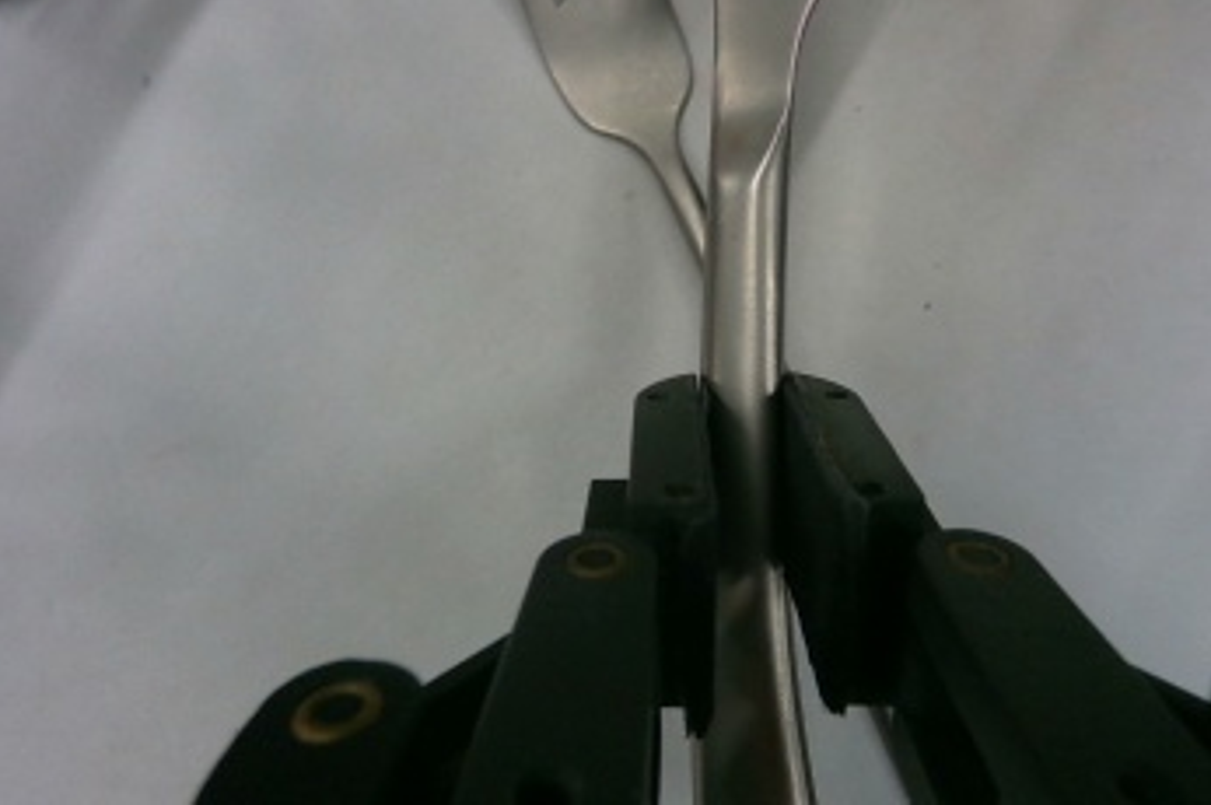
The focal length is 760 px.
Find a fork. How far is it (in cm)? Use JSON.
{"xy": [600, 8], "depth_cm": 12.9}
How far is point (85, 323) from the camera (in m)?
0.123
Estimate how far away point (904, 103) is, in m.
0.132
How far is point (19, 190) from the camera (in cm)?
12.3
